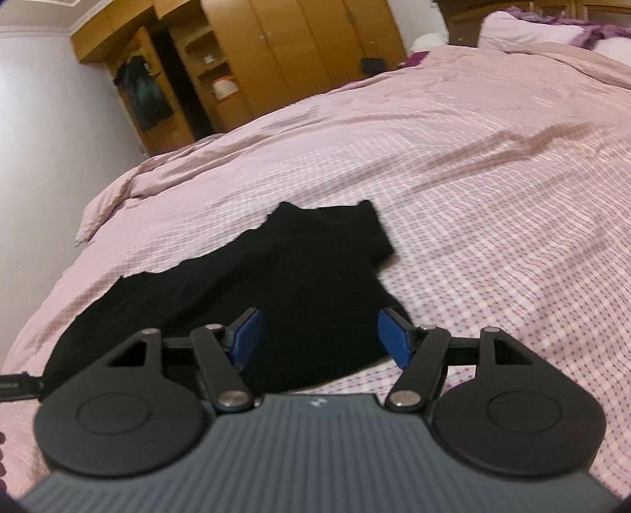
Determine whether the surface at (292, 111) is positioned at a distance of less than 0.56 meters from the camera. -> No
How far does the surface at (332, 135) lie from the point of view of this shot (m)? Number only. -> 0.65
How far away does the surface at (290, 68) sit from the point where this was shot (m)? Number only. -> 2.34
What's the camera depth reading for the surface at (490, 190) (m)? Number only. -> 0.27
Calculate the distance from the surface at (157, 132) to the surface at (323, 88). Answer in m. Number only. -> 1.89
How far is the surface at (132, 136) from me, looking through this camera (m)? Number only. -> 2.80
